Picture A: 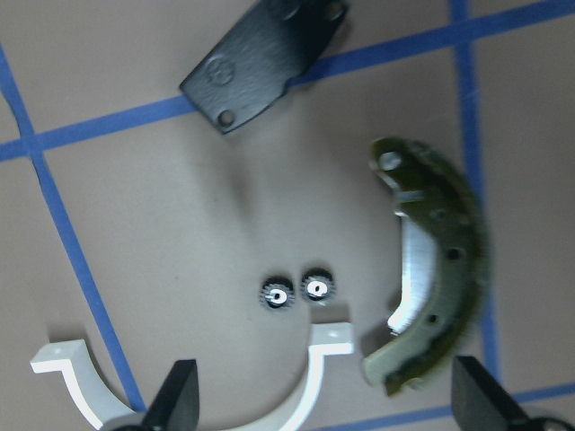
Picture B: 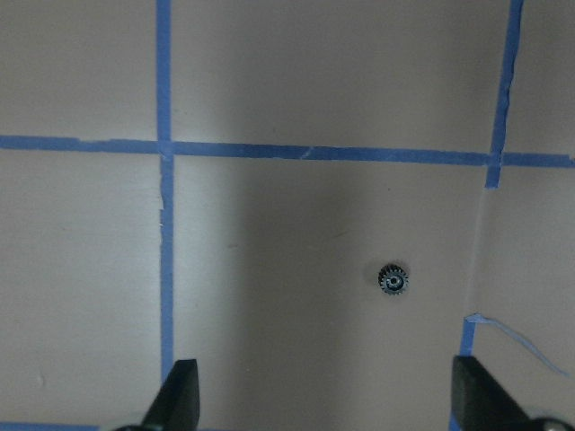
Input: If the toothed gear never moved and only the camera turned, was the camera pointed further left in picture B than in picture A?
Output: Yes.
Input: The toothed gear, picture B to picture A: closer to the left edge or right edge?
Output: Left edge.
